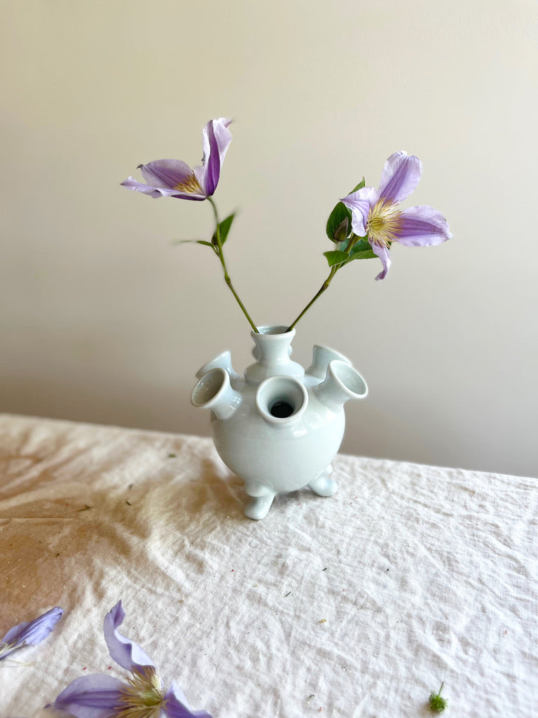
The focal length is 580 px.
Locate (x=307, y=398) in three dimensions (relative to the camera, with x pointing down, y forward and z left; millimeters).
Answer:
(48, 697, -46)

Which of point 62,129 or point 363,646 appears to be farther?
point 62,129

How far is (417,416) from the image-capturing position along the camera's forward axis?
3.79 ft

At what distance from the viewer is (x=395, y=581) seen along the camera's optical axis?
0.64m

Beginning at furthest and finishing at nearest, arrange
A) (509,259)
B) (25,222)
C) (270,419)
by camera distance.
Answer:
(25,222) → (509,259) → (270,419)

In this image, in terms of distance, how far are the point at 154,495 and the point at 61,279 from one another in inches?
24.2

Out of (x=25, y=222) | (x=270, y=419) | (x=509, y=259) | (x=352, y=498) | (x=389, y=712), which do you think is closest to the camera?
(x=389, y=712)

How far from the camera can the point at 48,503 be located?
83 centimetres

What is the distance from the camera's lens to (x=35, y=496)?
847mm

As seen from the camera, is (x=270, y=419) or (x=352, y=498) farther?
(x=352, y=498)

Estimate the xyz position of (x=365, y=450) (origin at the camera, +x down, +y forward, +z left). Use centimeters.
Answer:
(19, 121, -20)

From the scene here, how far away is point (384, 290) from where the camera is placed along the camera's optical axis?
1074 millimetres

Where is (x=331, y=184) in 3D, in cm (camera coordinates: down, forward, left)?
(-31, 103, -11)

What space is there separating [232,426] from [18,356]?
2.72ft

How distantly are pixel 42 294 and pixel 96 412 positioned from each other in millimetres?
293

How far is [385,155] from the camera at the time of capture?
100cm

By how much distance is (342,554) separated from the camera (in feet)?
2.27

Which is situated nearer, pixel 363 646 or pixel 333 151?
pixel 363 646

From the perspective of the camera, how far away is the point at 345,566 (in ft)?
2.21

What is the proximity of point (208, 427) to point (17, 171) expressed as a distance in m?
0.67

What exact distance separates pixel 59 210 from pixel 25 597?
0.80 meters

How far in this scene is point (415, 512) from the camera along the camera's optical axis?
761mm

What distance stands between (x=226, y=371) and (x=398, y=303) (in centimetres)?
47
